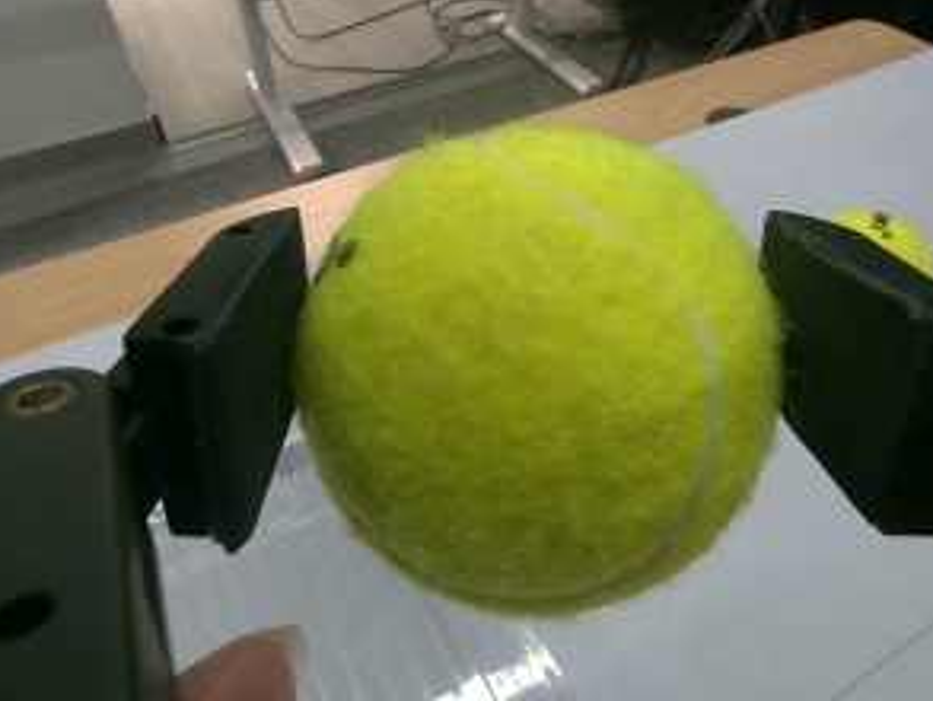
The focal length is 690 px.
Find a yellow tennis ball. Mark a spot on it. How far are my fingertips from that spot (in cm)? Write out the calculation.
Where the fingertips would meet: at (517, 288), depth ≈ 10.8 cm
Yellow tennis ball: at (536, 374), depth ≈ 8.2 cm
Forward = object depth - fingertip depth = 8.2 - 10.8 = -2.6 cm
Right of the fingertips ≈ 0.1 cm
Down from the fingertips ≈ 1.1 cm
Straight-line distance = sqrt(forward^2 + right^2 + down^2) = sqrt((-2.6)^2 + 0.1^2 + 1.1^2) = 2.8 cm
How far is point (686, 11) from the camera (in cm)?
179.5
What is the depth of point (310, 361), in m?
0.10
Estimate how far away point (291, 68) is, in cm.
197.6
